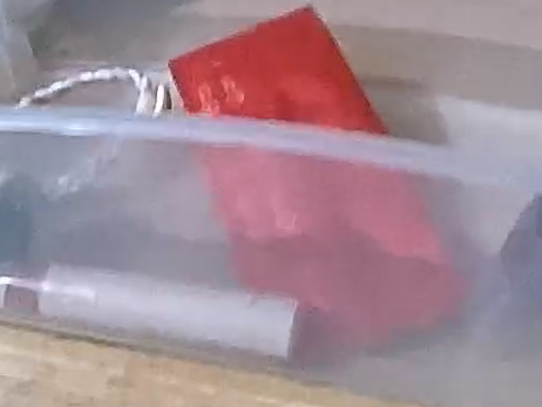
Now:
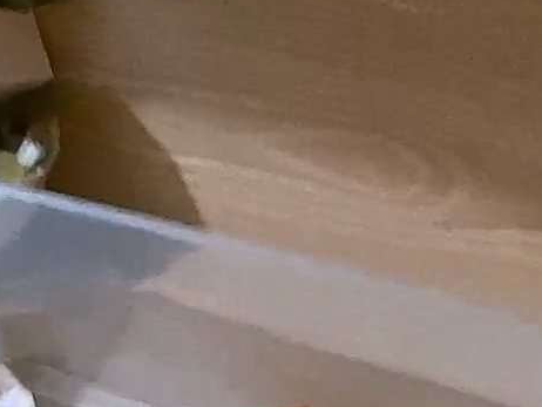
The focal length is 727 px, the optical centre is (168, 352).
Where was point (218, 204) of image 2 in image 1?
out of view
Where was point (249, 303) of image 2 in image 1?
out of view
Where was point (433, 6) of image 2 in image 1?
out of view
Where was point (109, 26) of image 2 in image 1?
out of view
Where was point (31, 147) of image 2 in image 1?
out of view
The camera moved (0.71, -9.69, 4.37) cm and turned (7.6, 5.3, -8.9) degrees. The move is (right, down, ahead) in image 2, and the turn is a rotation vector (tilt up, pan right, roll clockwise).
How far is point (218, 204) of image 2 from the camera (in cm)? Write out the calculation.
Same point in image 1: out of view, so can't triangulate
Depth ≈ 32.3 cm
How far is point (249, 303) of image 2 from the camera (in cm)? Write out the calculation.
Same point in image 1: out of view, so can't triangulate
Depth ≈ 21.5 cm
